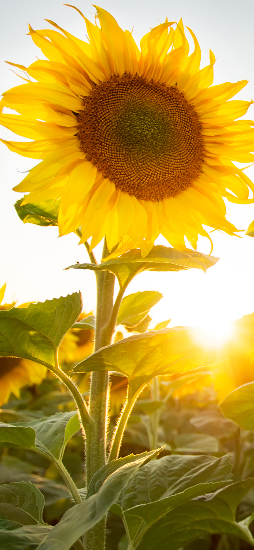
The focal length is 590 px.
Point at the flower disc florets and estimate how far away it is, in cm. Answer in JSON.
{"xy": [142, 137], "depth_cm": 60.0}
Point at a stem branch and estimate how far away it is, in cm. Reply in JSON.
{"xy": [75, 396], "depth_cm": 52.8}
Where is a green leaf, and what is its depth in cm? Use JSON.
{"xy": [150, 262], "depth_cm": 52.3}
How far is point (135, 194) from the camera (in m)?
0.597
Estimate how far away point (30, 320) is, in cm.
51.0
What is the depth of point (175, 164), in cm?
62.0
